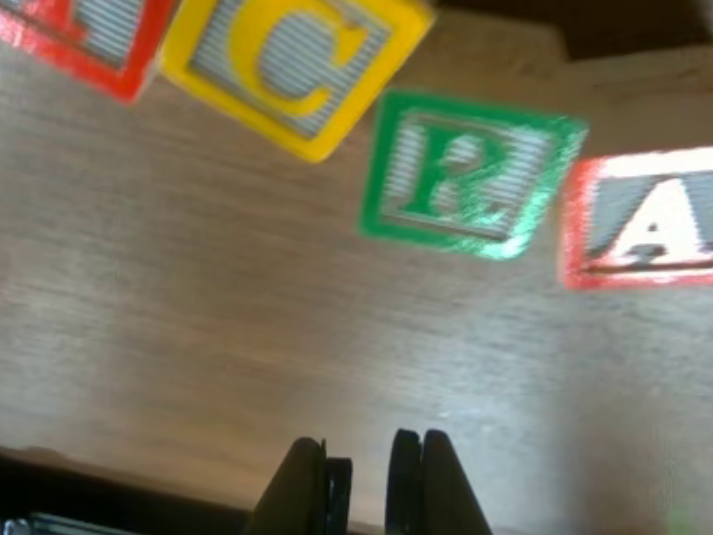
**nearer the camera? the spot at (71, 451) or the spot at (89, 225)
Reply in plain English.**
In the comparison between the spot at (71, 451) and the spot at (89, 225), the closer to the camera is the spot at (89, 225).

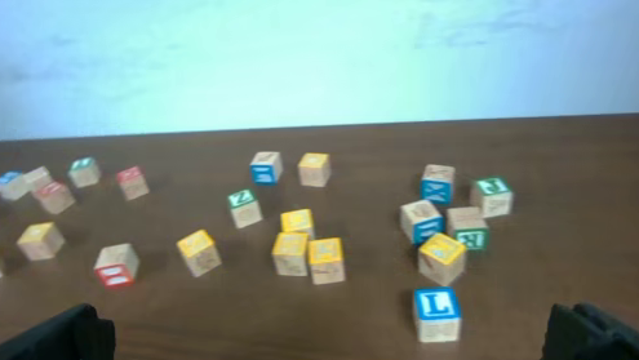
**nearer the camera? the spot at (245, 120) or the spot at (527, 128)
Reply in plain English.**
In the comparison between the spot at (245, 120) and the spot at (527, 128), the closer to the camera is the spot at (527, 128).

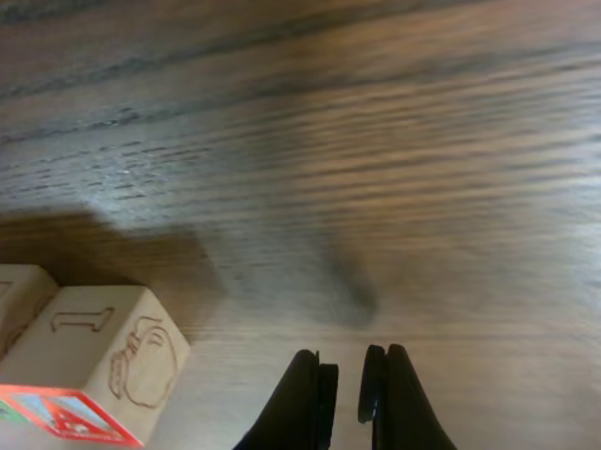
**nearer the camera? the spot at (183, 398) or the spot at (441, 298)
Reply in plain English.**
In the comparison between the spot at (183, 398) and the spot at (441, 298), the closer to the camera is the spot at (441, 298).

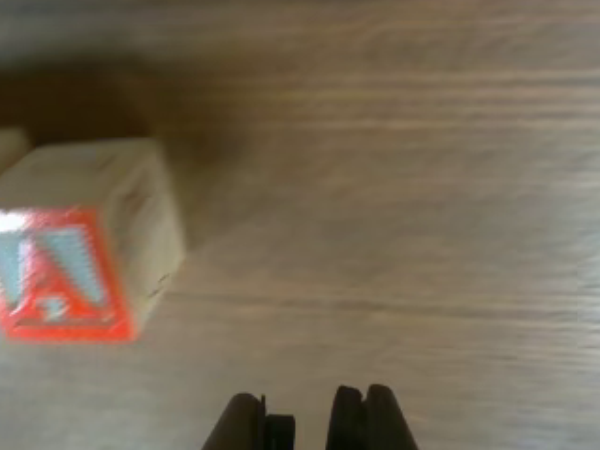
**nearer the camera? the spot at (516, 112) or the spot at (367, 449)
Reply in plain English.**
In the comparison between the spot at (516, 112) and the spot at (367, 449), the closer to the camera is the spot at (367, 449).

